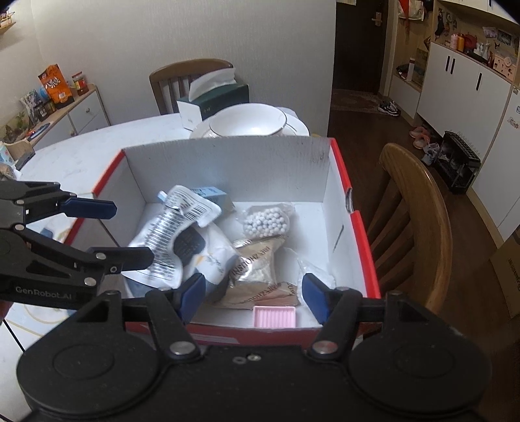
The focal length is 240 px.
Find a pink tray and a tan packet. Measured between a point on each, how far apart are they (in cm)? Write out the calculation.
Pink tray: at (275, 316), depth ≈ 23.7 cm
Tan packet: at (256, 263), depth ≈ 22.7 cm
Offset across the image ≈ 6.2 cm
Depth offset = 23.7 - 22.7 = 1.0 cm
Total distance = √(offset across the image² + depth offset²) = √(6.2² + 1.0²) = 6.3 cm
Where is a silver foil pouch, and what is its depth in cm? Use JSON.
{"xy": [169, 234], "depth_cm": 21.6}
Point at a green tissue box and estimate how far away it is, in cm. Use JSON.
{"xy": [214, 100], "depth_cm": 45.1}
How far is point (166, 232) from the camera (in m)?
0.22
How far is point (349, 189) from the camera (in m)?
0.21
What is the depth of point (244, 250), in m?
0.24
